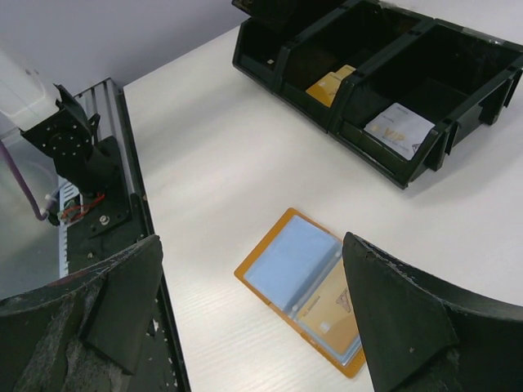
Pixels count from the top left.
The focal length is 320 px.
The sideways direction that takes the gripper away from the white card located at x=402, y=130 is left.
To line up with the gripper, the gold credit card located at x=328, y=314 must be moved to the left in this image.
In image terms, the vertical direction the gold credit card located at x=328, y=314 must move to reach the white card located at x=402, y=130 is up.
